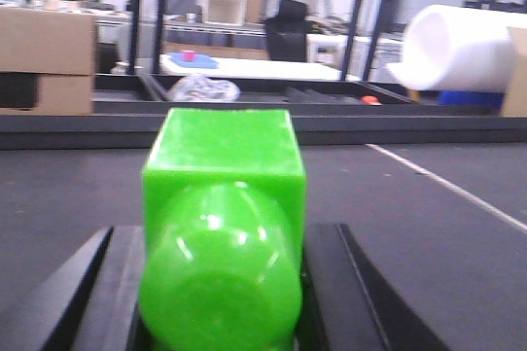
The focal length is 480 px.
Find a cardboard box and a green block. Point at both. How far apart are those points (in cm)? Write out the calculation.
Cardboard box: pixel (4, 53), depth ≈ 88.1 cm
Green block: pixel (225, 171), depth ≈ 10.2 cm
Difference across the image ≈ 40.8 cm
Depth difference = 88.1 - 10.2 = 77.9 cm
Straight-line distance = √(difference across the image² + depth difference²) = √(40.8² + 77.9²) = 87.9 cm
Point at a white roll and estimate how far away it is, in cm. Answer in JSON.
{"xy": [460, 49], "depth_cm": 170.3}
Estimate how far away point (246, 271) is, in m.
0.087
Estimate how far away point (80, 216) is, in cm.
75.5
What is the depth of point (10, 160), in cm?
92.7
